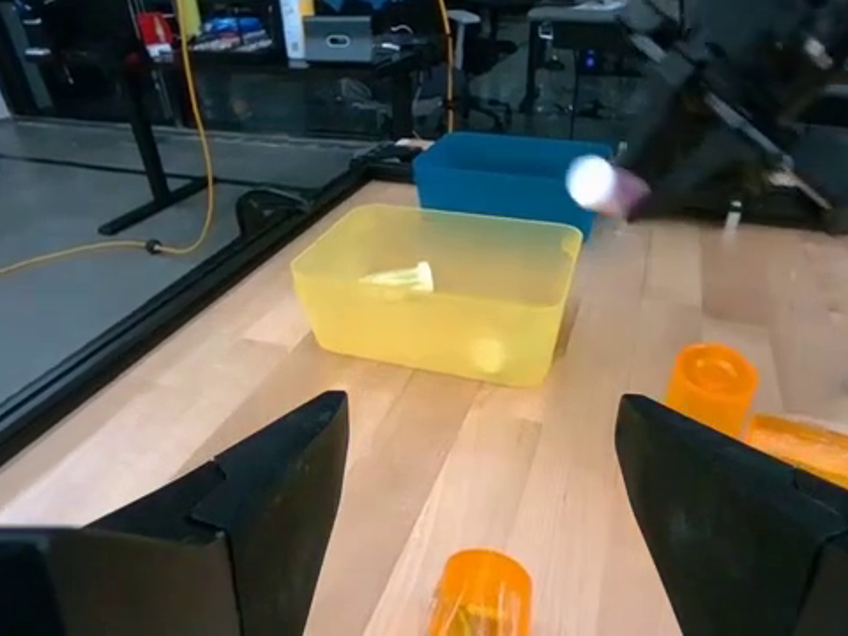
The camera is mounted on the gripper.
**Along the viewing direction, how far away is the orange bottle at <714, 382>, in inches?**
11.8 in.

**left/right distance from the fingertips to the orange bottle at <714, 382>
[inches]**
5.4 in to the right.

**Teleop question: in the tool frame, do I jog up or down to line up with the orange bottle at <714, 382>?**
Down.

